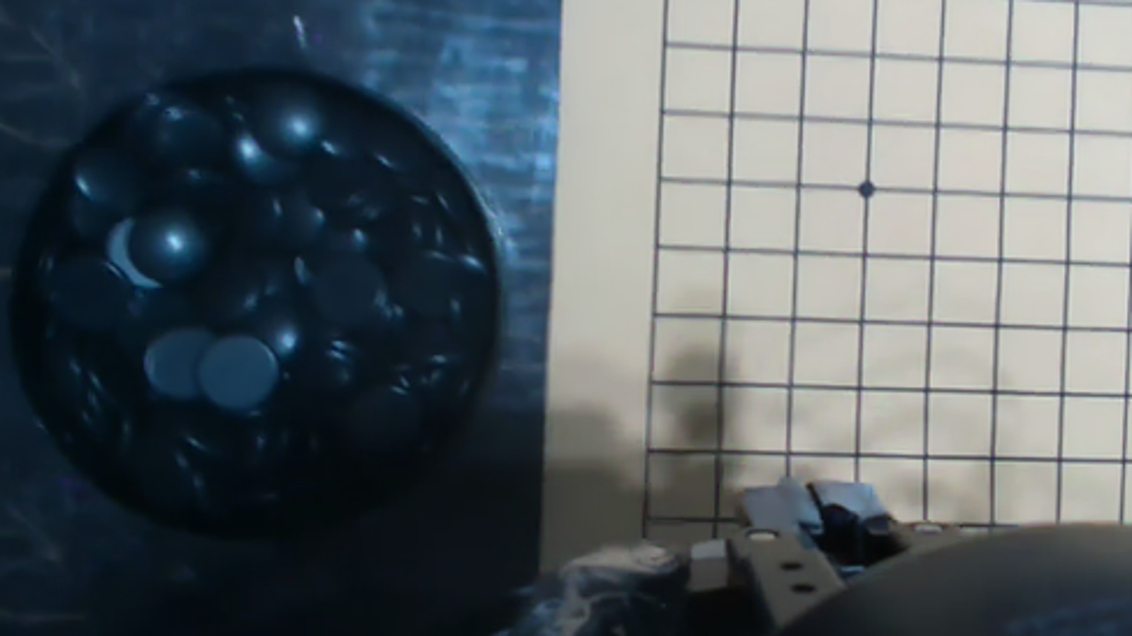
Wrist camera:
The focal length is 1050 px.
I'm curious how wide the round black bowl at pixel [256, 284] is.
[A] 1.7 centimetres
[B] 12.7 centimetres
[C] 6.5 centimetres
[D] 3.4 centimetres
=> B
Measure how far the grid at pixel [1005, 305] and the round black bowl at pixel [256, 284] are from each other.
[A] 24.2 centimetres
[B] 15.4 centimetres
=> A
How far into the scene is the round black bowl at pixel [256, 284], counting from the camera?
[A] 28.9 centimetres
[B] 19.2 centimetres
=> A
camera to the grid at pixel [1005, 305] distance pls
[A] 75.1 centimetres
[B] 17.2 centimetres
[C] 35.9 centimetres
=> C
